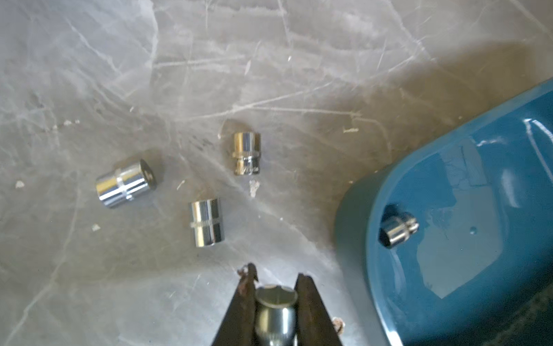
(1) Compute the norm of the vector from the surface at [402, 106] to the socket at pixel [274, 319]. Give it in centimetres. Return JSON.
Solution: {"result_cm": 17.7}
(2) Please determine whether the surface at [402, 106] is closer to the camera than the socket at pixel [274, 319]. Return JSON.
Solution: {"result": false}
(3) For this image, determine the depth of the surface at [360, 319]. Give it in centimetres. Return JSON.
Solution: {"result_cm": 16.4}
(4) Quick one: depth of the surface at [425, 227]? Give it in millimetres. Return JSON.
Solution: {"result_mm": 177}
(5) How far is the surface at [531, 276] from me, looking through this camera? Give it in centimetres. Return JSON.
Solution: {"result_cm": 19.1}
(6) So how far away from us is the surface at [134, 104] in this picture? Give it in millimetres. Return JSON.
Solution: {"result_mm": 149}
